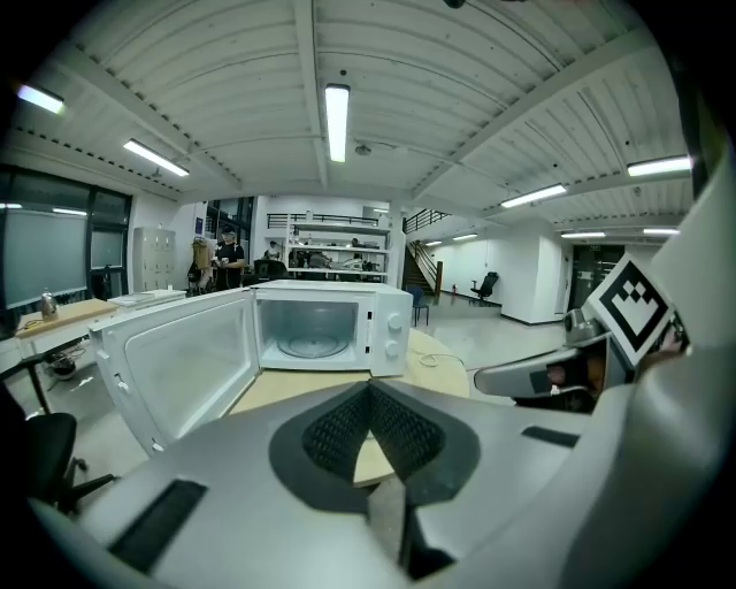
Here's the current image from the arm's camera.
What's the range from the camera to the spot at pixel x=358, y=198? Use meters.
roughly 3.465 m
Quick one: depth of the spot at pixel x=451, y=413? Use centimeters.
roughly 6.0 cm
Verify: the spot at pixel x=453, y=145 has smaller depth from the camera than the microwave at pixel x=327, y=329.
no
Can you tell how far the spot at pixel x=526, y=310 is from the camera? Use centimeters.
roughly 358.0 cm
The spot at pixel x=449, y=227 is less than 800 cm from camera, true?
yes
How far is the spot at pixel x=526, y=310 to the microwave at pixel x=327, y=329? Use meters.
roughly 5.155 m
